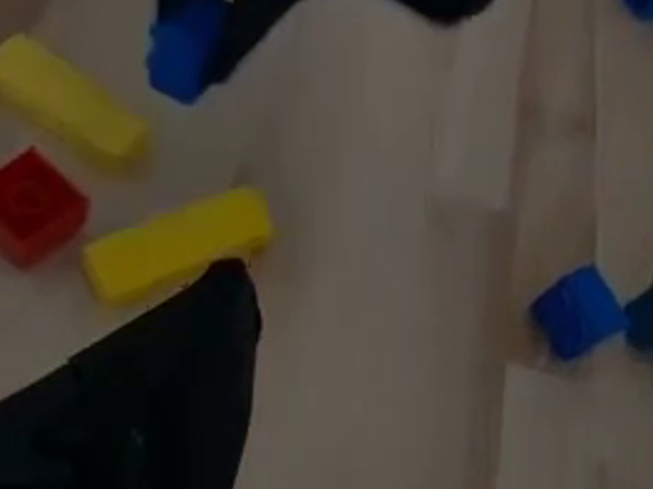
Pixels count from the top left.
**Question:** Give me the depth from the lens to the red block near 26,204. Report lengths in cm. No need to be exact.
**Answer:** About 30 centimetres.

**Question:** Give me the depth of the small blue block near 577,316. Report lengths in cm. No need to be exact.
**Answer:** About 36 centimetres.

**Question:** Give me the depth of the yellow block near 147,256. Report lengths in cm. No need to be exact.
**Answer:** About 31 centimetres.

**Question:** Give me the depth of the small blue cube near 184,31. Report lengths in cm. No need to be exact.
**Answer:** About 32 centimetres.

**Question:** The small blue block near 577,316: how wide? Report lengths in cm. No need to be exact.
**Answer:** About 4 centimetres, judging by the image.

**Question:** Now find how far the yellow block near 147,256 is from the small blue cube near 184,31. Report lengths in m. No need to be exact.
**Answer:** I get 0.09 metres.

